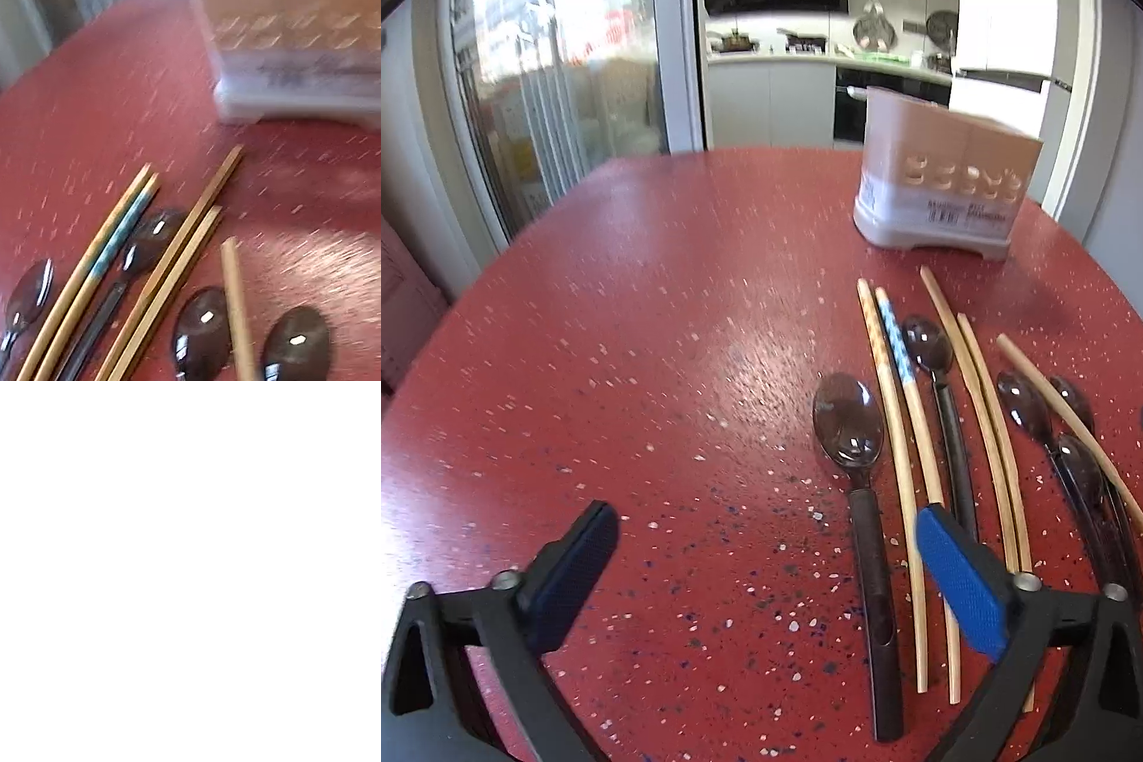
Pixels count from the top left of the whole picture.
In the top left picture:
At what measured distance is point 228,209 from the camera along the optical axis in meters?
0.25

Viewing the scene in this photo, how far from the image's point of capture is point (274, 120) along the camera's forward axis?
30.6 centimetres

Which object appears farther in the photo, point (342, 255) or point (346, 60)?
point (346, 60)

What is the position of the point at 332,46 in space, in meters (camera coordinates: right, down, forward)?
(0.087, -0.098, 0.258)

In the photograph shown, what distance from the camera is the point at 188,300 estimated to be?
0.697 ft

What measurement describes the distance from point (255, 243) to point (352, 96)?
0.13 metres

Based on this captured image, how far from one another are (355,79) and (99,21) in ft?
1.81

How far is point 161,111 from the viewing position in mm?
366

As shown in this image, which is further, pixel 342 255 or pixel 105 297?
pixel 105 297

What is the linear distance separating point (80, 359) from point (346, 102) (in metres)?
0.24

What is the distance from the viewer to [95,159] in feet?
1.13

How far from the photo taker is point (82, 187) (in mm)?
321

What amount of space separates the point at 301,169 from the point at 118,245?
12.2 cm

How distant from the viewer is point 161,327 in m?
0.21

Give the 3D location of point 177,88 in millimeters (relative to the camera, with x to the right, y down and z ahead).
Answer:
(-15, -96, 391)

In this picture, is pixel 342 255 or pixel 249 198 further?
pixel 249 198

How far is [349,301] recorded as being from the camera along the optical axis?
183 millimetres
